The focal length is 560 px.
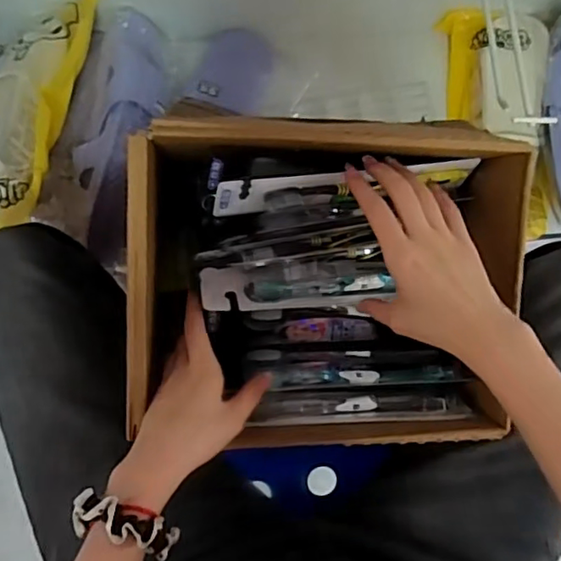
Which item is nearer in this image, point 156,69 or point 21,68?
point 21,68

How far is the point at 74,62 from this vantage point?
29.04 inches

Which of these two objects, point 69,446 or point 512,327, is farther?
point 69,446

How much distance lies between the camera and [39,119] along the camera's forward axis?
671 millimetres

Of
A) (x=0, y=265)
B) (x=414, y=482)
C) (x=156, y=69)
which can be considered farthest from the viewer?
(x=156, y=69)

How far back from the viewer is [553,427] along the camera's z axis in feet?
1.109

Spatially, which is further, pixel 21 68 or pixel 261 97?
pixel 261 97

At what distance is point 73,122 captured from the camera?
75.4 cm

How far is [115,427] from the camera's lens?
44.2 cm

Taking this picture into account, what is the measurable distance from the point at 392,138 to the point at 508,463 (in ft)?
0.894

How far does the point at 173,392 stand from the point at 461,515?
9.56 inches

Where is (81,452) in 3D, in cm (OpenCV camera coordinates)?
(-15.1, 13.1, 42.9)

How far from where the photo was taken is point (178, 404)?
396mm

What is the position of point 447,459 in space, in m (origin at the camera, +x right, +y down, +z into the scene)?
(0.136, 0.146, 0.459)

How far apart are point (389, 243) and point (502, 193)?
0.138 meters

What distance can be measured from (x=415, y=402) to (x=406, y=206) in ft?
0.582

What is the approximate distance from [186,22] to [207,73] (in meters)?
0.084

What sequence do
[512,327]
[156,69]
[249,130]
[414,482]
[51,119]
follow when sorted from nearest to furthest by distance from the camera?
[512,327] < [249,130] < [414,482] < [51,119] < [156,69]

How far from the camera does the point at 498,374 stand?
0.360 meters

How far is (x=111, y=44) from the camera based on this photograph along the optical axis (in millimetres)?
770

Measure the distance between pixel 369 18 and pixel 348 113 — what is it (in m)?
0.137

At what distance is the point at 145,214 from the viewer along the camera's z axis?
0.402m

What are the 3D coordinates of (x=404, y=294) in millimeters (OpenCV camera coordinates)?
(87, 10, 394)
